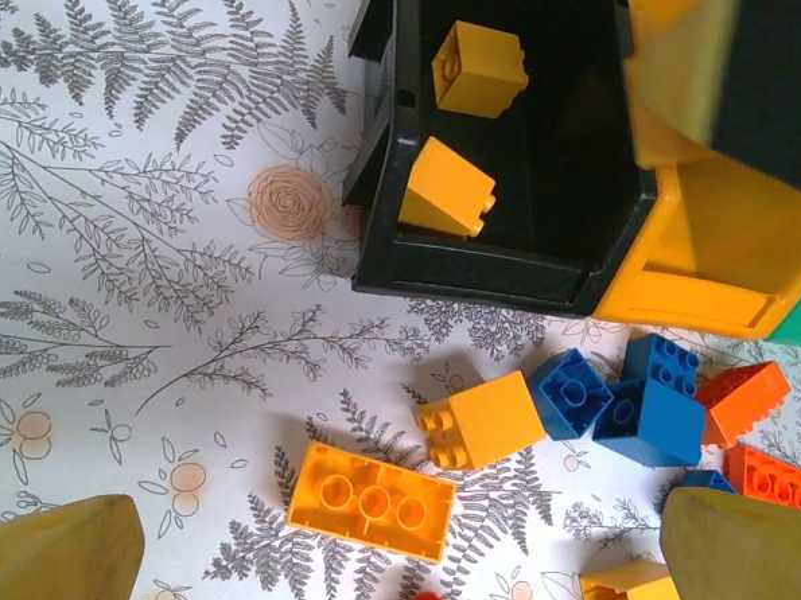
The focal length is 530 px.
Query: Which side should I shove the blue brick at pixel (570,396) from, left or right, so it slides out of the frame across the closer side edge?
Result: left
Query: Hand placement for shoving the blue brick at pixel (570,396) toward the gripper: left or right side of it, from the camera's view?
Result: right
